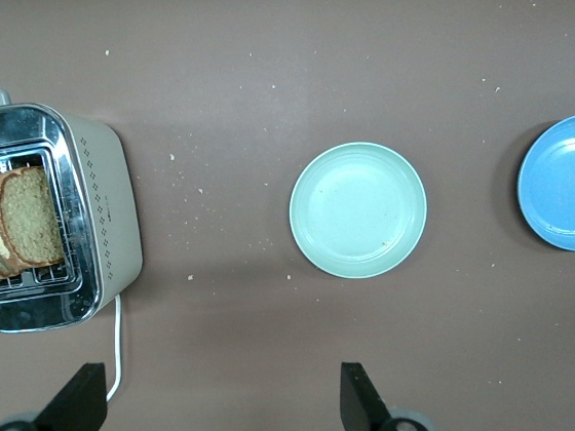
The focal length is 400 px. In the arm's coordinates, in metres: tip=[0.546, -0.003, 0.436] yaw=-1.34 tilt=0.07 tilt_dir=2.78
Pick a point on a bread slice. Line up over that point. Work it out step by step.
Bread slice: pixel (16, 198)
Going straight down, the gripper lands at: (254, 219)
Gap right in the picture: about -0.235 m
Gap up in the picture: about 0.054 m
Picture right, in the arm's axes = (cos(yaw), sin(yaw)) = (cos(-1.34), sin(-1.34)) = (0.229, -0.973)
Picture up, in the arm's axes = (-sin(yaw), cos(yaw)) = (0.973, 0.229)
Move = gap right * picture right + gap up * picture up = -0.235 * (0.229, -0.973) + 0.054 * (0.973, 0.229) = (-0.001, 0.241) m
Goal = tip + move = (0.546, -0.003) + (-0.001, 0.241) = (0.545, 0.238) m
Length of the move = sqrt((-0.001)^2 + 0.241^2) = 0.241 m
Lined up before moving (within 0.02 m)? 0.241 >= 0.02, so no
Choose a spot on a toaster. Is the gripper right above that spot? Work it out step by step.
Toaster: pixel (3, 136)
Going straight down, the gripper lands at: (254, 219)
Gap right in the picture: about -0.256 m
Gap up in the picture: about 0.117 m
Picture right, in the arm's axes = (cos(yaw), sin(yaw)) = (cos(-1.34), sin(-1.34)) = (0.229, -0.973)
Picture up, in the arm's axes = (-sin(yaw), cos(yaw)) = (0.973, 0.229)
Move = gap right * picture right + gap up * picture up = -0.256 * (0.229, -0.973) + 0.117 * (0.973, 0.229) = (0.055, 0.276) m
Goal = tip + move = (0.546, -0.003) + (0.055, 0.276) = (0.601, 0.273) m
Length of the move = sqrt(0.055^2 + 0.276^2) = 0.281 m
Lined up (within 0.02 m)? 0.281 >= 0.02, so no
